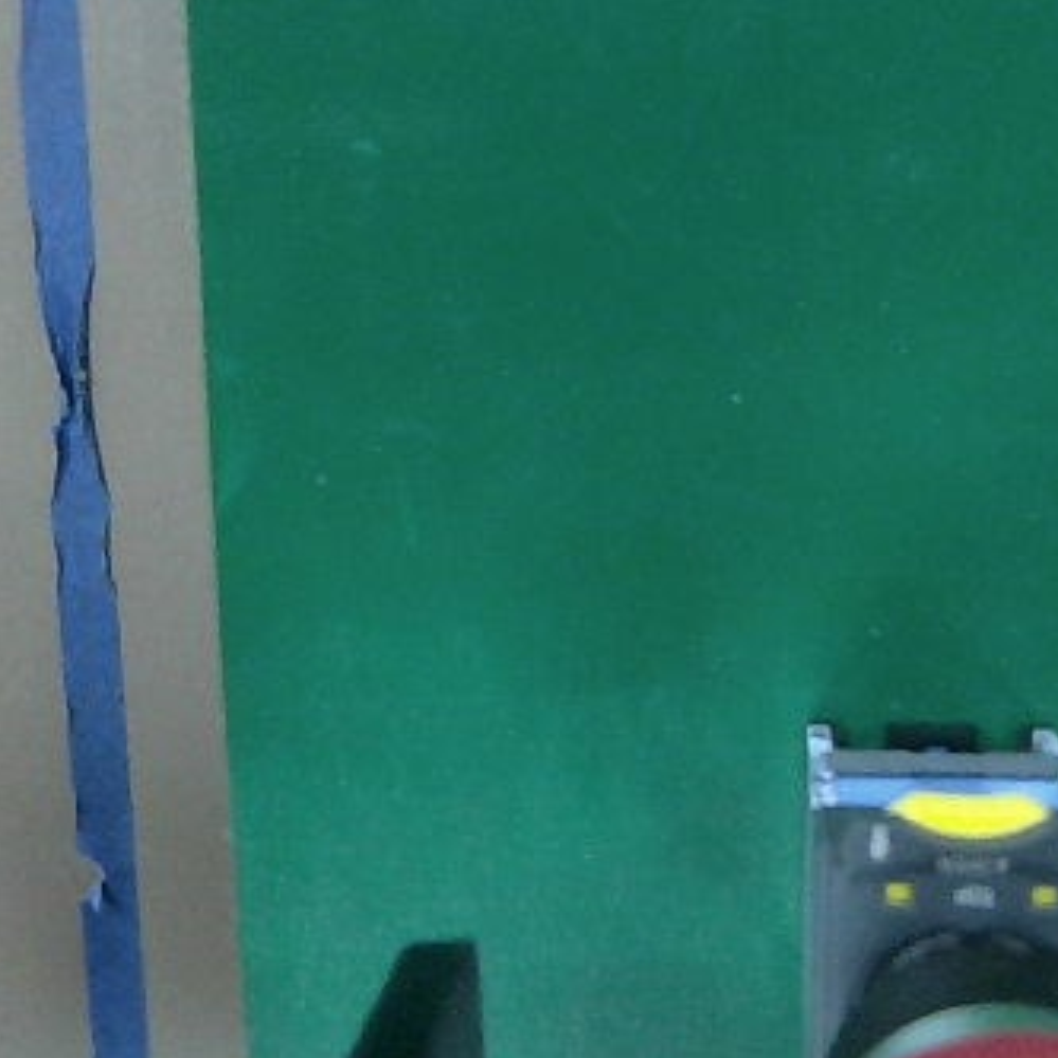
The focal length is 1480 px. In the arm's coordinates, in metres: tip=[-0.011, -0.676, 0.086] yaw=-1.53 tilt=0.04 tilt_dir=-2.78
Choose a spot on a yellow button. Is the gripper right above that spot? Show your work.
Yellow button: pixel (967, 818)
Where the gripper would land: (852, 986)
Error right in the picture ≈ 0.012 m
Error up in the picture ≈ 0.019 m
Picture right, in the arm's axes = (cos(yaw), sin(yaw)) = (cos(-1.53), sin(-1.53)) = (0.041, -0.999)
Picture up, in the arm's axes = (-sin(yaw), cos(yaw)) = (0.999, 0.041)
Move = error right × picture right + error up × picture up = 0.012 × (0.041, -0.999) + 0.019 × (0.999, 0.041) = (0.019, -0.011) m
Target = tip + move = (-0.011, -0.676) + (0.019, -0.011) = (0.008, -0.687) m
Length of the move = √(0.019² + (-0.011)²) = 0.022 m
Lined up (within 0.02 m)? 0.022 ≥ 0.02, so no
